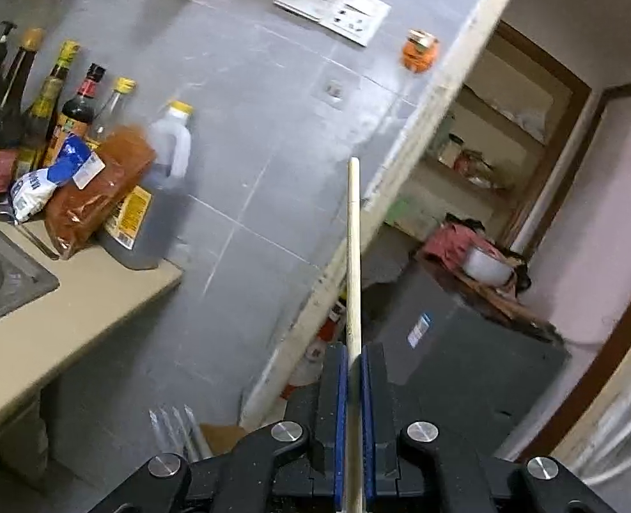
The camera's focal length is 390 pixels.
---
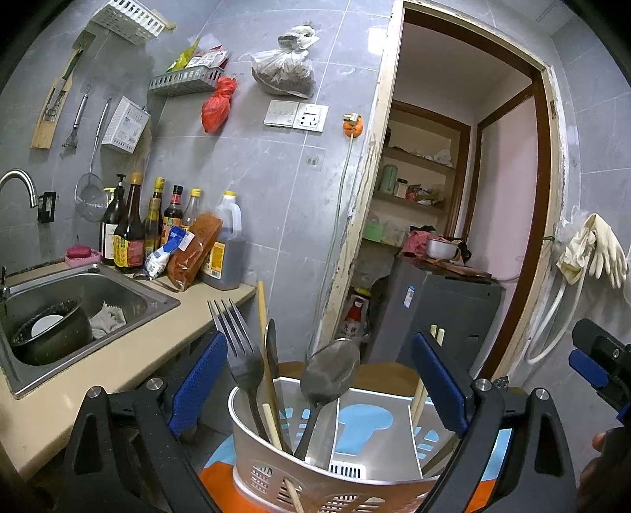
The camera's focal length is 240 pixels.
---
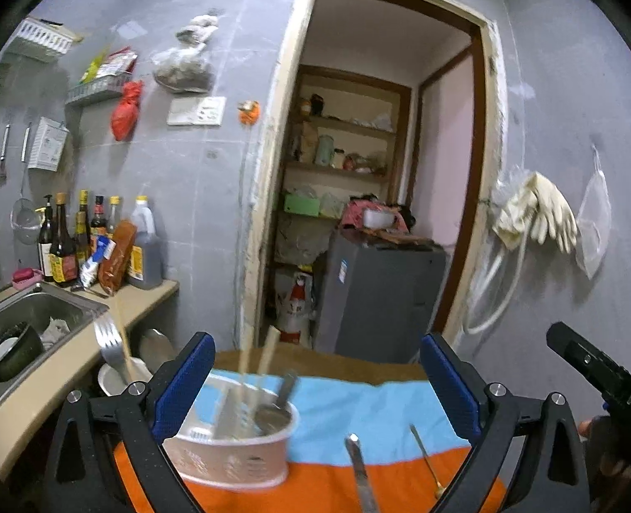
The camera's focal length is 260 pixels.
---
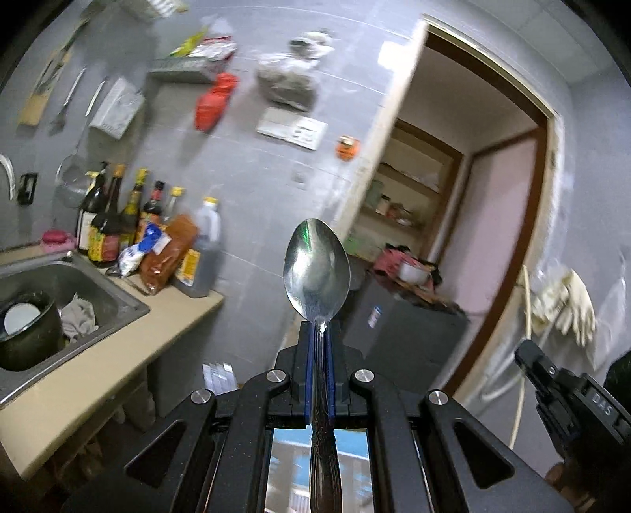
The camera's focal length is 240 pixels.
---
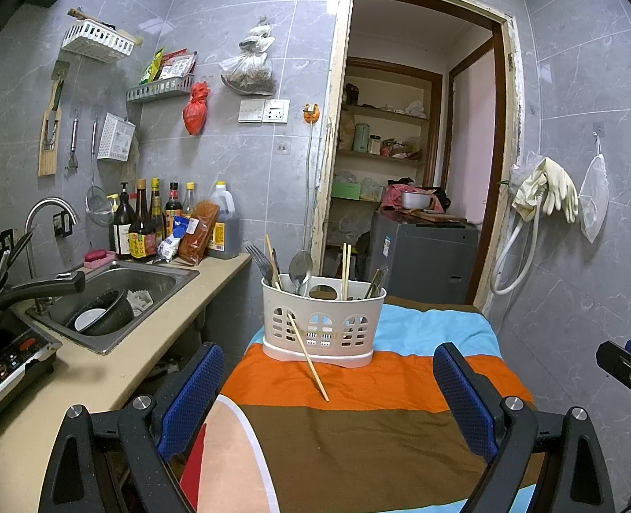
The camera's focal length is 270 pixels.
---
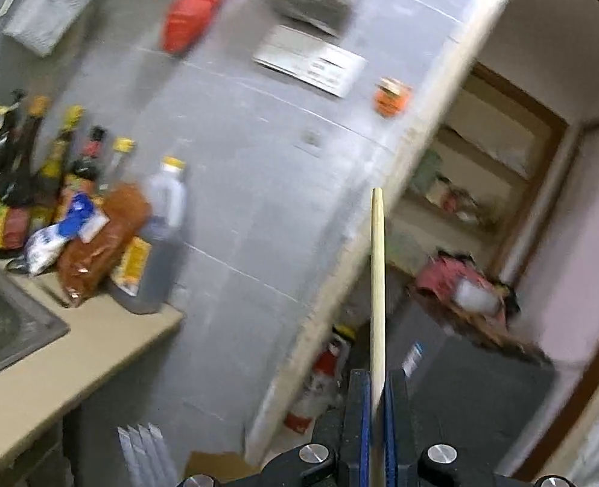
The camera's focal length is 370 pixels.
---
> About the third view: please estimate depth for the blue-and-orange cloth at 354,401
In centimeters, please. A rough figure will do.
35
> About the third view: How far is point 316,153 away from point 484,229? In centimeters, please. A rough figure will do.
146
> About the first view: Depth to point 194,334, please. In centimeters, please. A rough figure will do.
68
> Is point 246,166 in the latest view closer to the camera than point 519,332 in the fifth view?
Yes.
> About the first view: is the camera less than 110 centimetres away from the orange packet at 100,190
Yes.
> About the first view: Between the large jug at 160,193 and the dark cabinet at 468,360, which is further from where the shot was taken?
dark cabinet
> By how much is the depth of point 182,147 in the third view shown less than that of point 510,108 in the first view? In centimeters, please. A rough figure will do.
118
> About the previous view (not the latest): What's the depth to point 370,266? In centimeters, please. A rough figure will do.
162
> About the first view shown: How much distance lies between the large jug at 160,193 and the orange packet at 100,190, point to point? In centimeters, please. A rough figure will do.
9
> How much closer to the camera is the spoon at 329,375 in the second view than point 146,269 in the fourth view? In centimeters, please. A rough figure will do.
35
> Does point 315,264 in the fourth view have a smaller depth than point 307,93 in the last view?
Yes.
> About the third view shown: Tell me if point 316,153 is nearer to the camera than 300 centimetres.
Yes.
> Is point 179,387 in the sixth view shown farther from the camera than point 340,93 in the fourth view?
Yes.
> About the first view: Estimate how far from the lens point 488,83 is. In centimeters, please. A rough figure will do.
177
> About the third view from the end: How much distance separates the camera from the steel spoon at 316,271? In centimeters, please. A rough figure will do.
13
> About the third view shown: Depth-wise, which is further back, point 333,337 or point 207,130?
point 333,337
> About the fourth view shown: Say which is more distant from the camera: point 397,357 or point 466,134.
point 466,134
